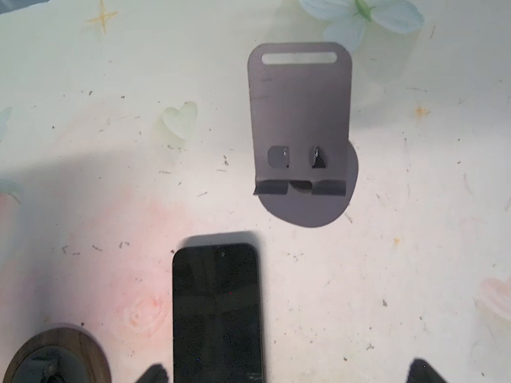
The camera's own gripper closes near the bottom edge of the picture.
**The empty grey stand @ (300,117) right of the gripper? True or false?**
true

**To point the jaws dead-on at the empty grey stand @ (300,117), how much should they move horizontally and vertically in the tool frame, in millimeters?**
right: 12 millimeters / up: 37 millimeters

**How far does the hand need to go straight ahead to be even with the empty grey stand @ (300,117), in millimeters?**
approximately 133 millimeters

